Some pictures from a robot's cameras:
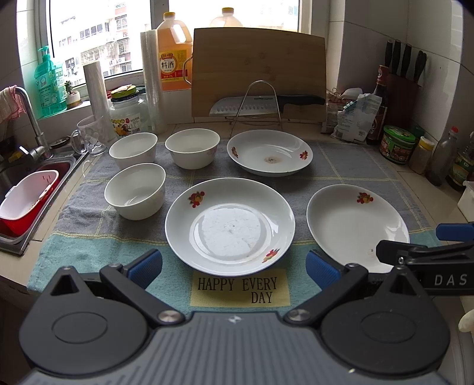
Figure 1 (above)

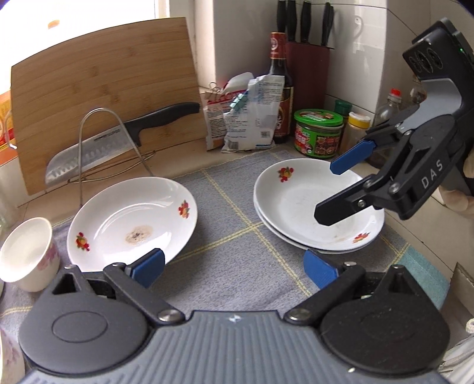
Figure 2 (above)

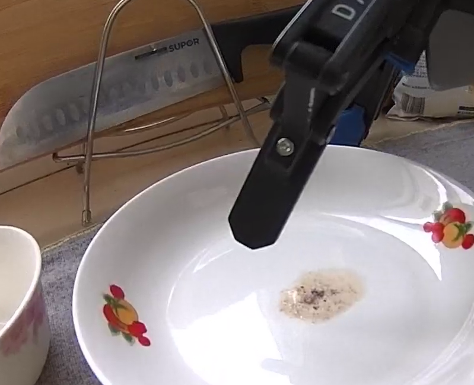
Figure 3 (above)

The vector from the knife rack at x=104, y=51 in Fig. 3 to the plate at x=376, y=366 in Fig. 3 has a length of 250 mm.
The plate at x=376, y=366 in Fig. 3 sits 140 mm from the camera.
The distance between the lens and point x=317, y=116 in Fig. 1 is 531 mm.
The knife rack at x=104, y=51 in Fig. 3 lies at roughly 278 mm from the camera.
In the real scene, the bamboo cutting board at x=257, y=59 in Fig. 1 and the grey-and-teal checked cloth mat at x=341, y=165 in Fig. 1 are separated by 335 mm, point to point.
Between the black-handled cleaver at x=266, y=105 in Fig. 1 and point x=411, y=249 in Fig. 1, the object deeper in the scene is the black-handled cleaver at x=266, y=105 in Fig. 1.
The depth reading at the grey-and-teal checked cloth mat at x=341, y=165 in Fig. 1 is 462 mm.
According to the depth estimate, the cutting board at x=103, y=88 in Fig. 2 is 285 mm from the camera.
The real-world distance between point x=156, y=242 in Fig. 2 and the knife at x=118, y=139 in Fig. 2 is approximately 181 mm.
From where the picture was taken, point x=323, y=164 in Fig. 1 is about 465 mm away.
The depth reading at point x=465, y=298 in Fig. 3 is 143 mm.
